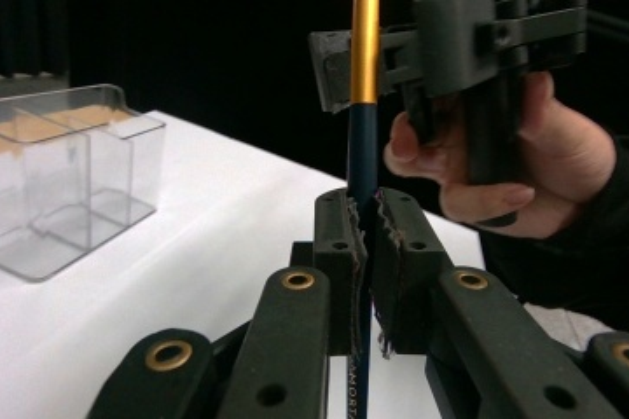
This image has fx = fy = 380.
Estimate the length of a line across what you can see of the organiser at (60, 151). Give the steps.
True size ≈ 12.3 cm
Opposite edges: (50, 93), (74, 261)
Size in the image = sqrt((74 - 50)^2 + (261 - 93)^2) = 170 px
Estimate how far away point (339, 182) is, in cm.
54.0
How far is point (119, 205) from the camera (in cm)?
30.2
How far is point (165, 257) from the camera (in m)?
0.31
